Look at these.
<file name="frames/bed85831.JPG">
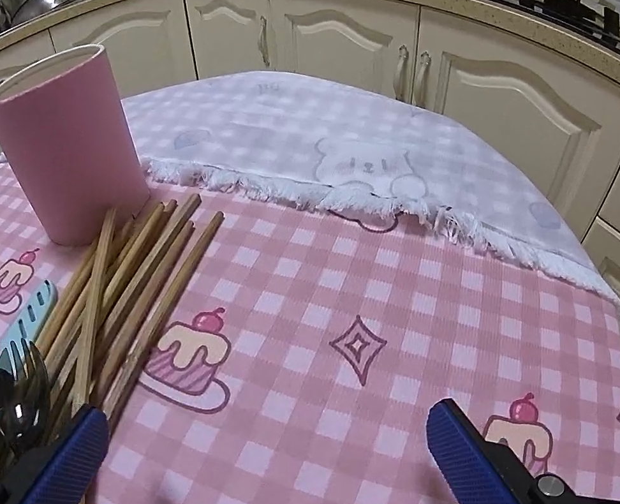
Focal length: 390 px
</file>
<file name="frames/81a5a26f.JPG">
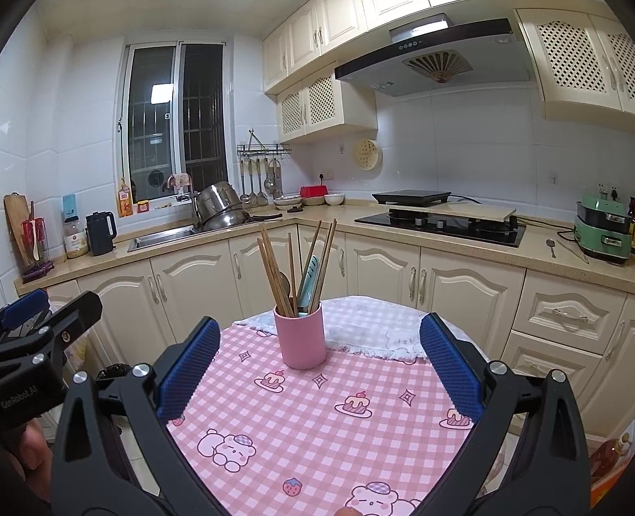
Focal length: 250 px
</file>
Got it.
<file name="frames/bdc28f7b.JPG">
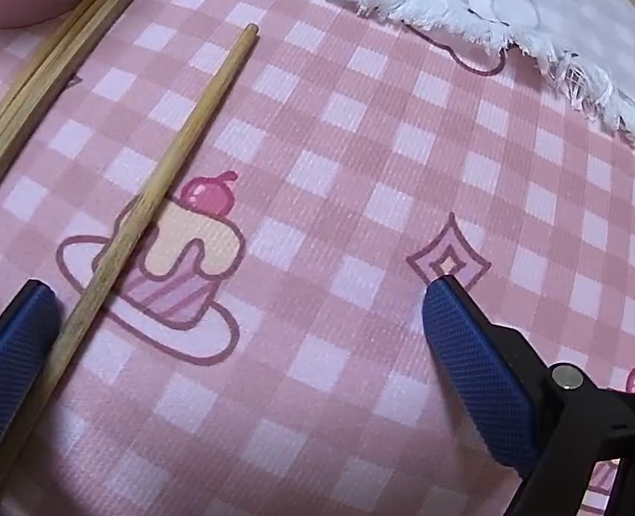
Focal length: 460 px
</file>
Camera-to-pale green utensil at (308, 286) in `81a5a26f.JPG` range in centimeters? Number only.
44.2
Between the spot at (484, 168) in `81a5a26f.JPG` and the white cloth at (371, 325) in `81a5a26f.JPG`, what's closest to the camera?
white cloth at (371, 325) in `81a5a26f.JPG`
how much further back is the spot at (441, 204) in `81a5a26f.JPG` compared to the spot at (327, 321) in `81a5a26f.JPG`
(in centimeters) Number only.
49.4
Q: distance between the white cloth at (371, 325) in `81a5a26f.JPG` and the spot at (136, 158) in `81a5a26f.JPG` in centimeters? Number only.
180.0
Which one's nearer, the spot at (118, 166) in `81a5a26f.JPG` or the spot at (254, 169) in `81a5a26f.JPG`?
spot at (118, 166) in `81a5a26f.JPG`
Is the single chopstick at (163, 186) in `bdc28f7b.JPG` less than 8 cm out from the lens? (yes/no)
no
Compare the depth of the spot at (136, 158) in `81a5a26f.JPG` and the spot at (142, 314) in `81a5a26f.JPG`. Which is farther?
spot at (136, 158) in `81a5a26f.JPG`
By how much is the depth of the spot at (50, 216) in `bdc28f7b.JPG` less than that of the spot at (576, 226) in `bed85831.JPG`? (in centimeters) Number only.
45.7
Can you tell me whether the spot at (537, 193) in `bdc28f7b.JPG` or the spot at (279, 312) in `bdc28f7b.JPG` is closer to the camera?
spot at (279, 312) in `bdc28f7b.JPG`
